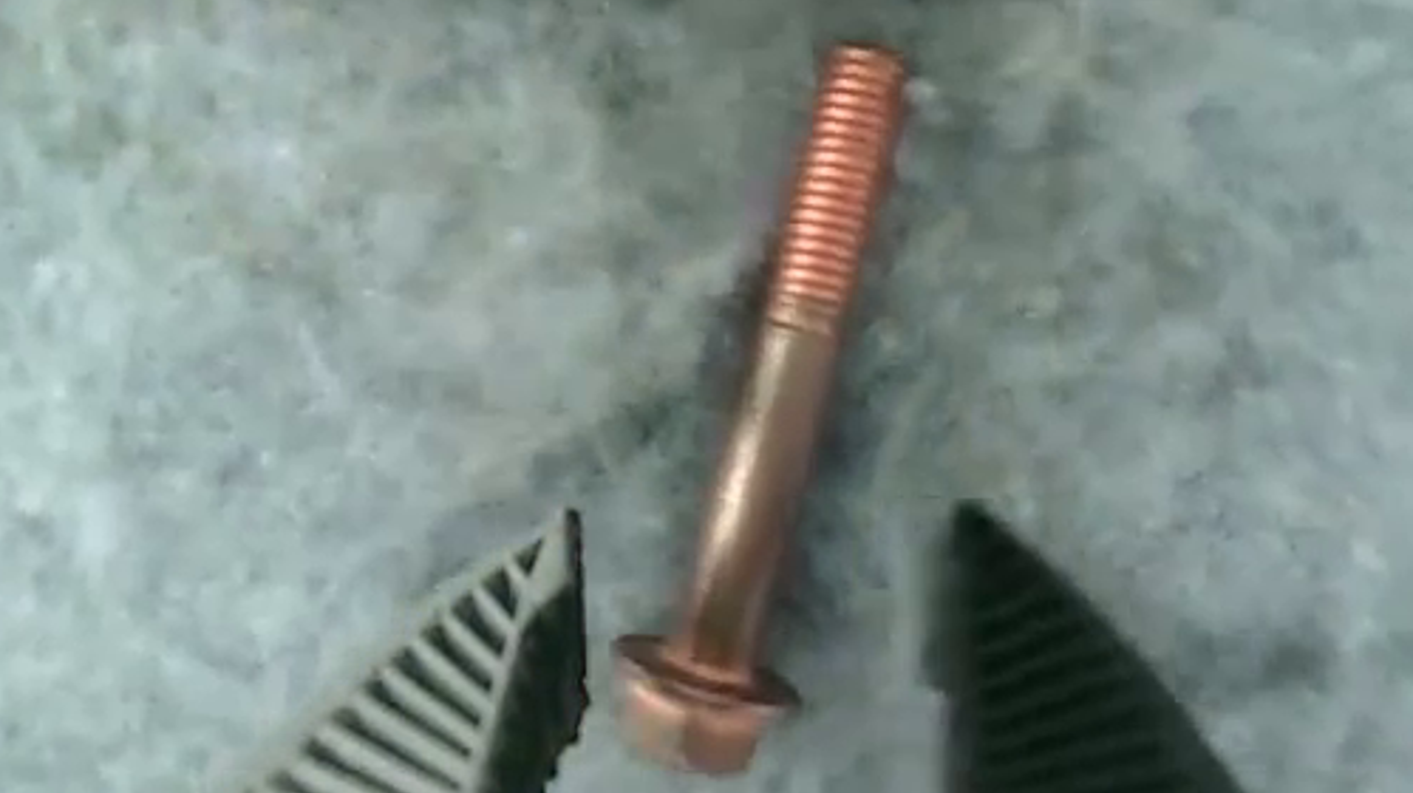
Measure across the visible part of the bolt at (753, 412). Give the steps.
Actual size ≈ 6.0 cm
Edge pixels: (689, 770), (802, 148)
Apparent size = √((802 − 689)² + (770 − 148)²) = 632 px
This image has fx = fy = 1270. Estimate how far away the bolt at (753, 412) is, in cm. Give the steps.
Distance from the camera = focal length × actual size ÷ apparent size = 1270 × 6.0 ÷ 632 = 12.1 cm
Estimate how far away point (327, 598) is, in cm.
12.7
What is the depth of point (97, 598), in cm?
12.8
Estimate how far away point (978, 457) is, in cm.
12.5
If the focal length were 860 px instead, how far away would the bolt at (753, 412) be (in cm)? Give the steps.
Distance from the camera = focal length × actual size ÷ apparent size = 860 × 6.0 ÷ 632 = 8.2 cm
